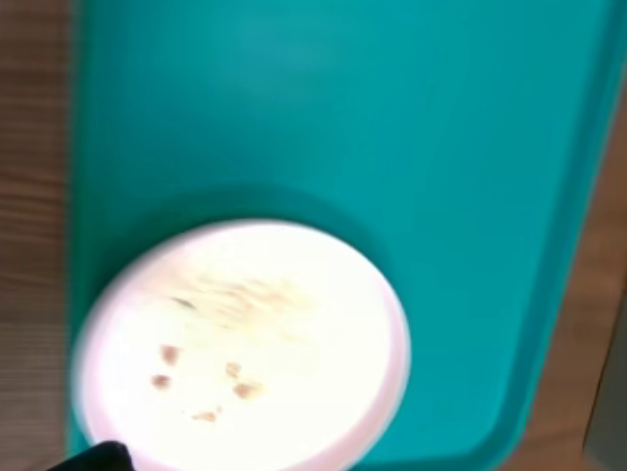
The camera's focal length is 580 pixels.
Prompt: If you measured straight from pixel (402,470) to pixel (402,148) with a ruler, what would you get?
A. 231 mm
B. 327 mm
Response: A. 231 mm

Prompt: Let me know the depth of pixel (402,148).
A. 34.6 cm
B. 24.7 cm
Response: A. 34.6 cm

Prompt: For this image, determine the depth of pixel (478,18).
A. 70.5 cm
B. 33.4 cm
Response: B. 33.4 cm

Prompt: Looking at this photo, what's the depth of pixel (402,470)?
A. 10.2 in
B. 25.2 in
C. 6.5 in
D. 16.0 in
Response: D. 16.0 in

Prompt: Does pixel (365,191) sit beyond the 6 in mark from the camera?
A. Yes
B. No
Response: A. Yes

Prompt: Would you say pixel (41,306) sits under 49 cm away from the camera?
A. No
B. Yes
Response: B. Yes

